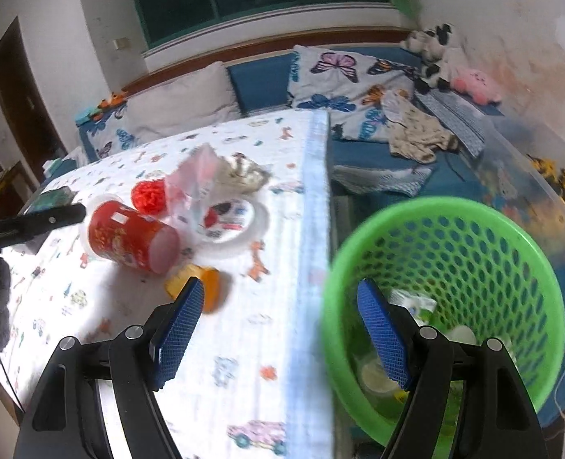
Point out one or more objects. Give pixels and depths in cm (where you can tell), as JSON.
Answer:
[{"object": "green mesh basket", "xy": [443, 299]}, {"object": "yellow cap", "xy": [211, 287], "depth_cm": 22.7}, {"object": "white lid", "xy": [233, 216], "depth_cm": 29.0}]

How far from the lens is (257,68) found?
1.059m

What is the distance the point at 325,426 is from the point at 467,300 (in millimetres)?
292

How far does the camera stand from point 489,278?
0.251m

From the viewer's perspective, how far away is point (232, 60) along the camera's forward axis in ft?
4.125

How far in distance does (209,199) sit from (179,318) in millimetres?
217

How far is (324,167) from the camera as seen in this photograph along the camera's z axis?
35.4 cm

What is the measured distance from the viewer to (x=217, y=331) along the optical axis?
21.3 cm

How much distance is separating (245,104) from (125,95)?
0.904 meters

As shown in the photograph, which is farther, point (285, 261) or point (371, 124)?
point (371, 124)

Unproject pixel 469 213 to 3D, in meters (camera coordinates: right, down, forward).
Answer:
(0.221, -0.016, 0.241)

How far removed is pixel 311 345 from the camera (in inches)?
7.44

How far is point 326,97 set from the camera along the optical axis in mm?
999

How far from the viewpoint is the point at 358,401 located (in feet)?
0.453

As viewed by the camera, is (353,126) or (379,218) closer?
(379,218)

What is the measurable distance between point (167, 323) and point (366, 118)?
3.465ft

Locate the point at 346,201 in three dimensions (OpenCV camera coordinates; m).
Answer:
(0.190, -0.082, 0.732)

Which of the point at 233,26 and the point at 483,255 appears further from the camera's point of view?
the point at 233,26
